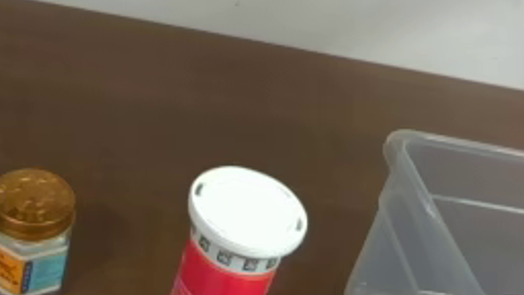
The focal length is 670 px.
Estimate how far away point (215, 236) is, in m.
0.17
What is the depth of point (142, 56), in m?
0.57
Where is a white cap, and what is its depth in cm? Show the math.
Pixel: (248, 214)
Edge pixels: (191, 194), (303, 232)
Apparent size = √((303 - 191)² + (232 - 194)²) = 118 px
Real size ≈ 3.2 cm
Distance = focal length · real size / apparent size = 670 · 3.2 / 118 = 18.2 cm
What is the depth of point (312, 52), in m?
0.66
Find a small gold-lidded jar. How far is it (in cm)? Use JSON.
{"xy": [31, 195], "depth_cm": 30.0}
